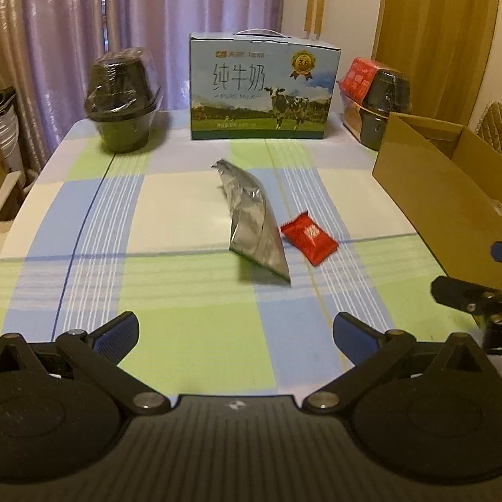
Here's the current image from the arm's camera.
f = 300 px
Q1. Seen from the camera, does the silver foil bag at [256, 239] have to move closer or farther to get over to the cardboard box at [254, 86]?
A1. farther

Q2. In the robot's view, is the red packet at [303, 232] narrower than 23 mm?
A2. no

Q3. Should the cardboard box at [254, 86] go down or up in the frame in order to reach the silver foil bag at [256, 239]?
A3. down

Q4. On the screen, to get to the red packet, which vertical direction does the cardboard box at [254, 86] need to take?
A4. down

